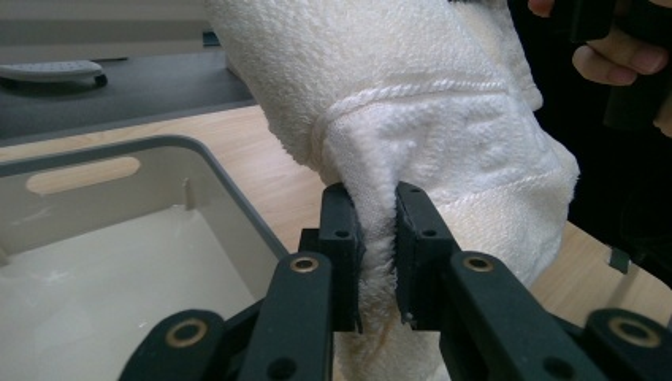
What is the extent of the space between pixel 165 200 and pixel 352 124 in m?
0.330

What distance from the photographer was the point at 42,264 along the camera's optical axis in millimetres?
298

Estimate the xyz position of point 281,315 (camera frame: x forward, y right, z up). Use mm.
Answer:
(57, -9, -21)

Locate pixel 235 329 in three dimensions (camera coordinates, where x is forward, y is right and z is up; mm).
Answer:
(66, -19, -27)

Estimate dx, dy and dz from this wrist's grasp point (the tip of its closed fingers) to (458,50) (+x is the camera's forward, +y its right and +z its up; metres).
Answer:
(0.006, 0.033, 0.056)

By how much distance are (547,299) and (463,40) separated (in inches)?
14.05

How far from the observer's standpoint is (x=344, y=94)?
9.6cm

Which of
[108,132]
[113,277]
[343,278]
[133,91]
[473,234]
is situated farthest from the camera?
[133,91]

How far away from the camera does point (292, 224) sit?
1.291ft

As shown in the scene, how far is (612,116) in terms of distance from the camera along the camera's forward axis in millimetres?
238

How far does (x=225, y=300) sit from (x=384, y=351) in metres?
0.243

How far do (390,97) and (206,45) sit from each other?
1.559m

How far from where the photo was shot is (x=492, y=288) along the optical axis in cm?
6.3

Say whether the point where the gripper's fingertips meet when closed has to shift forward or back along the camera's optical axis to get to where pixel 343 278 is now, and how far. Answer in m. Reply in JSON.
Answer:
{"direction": "back", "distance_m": 0.034}

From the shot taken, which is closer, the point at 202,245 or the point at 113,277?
the point at 113,277

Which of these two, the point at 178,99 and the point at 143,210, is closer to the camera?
the point at 143,210

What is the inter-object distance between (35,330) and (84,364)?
0.165ft

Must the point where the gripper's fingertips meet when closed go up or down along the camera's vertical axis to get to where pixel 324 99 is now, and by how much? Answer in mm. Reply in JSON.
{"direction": "up", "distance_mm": 33}

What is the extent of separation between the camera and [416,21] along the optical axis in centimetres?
11.0

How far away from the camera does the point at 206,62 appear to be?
205.2cm

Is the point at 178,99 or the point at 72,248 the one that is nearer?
the point at 72,248

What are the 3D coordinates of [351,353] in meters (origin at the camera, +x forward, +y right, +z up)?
(0.094, 0.004, -0.044)

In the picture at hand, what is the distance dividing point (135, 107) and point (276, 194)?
1.451 metres

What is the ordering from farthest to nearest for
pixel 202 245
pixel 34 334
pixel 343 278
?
pixel 202 245 → pixel 34 334 → pixel 343 278

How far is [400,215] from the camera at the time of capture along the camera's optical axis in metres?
0.090

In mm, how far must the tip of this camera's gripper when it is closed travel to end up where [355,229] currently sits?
26

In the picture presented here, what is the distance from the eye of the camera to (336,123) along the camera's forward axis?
0.311 feet
